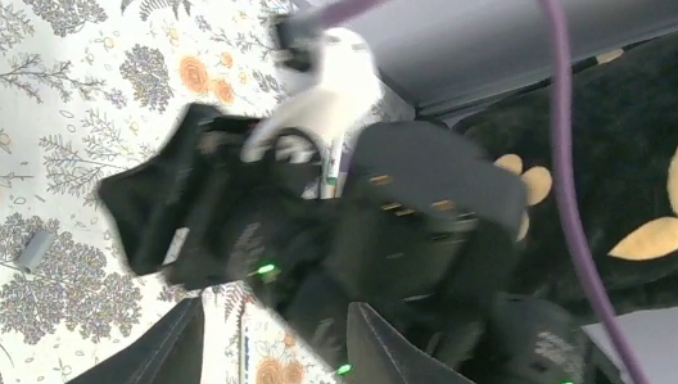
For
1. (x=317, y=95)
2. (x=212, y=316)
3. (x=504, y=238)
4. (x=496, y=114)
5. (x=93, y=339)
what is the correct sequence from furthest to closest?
1. (x=496, y=114)
2. (x=212, y=316)
3. (x=93, y=339)
4. (x=317, y=95)
5. (x=504, y=238)

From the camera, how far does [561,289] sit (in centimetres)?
68.4

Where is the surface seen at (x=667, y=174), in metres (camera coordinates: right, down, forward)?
(0.344, -0.017, 0.617)

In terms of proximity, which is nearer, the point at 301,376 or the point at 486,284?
the point at 486,284

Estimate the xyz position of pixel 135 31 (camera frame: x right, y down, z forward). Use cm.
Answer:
(-18.1, -14.2, 48.8)

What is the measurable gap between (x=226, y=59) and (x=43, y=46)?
0.21m

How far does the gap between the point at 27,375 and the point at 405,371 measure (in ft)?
1.13

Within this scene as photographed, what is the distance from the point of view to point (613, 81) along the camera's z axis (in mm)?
698

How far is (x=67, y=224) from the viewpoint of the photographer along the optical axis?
1.289ft

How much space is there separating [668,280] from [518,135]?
0.788 ft

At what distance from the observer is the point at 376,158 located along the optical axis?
0.642ft

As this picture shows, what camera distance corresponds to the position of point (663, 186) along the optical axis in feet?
2.03

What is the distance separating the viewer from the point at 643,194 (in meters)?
0.62

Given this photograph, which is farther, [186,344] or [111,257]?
[111,257]

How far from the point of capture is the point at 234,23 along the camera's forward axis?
612mm

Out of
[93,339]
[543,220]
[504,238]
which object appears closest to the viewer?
[504,238]

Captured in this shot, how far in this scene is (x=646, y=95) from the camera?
659 millimetres

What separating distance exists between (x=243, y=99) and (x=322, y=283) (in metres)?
0.40

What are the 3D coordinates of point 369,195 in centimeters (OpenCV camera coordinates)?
(1.0, 0.2, 18.9)

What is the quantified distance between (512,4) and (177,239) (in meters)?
0.66

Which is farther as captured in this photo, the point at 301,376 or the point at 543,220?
the point at 543,220

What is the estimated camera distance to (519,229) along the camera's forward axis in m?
0.19

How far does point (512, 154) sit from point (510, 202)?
0.54 meters
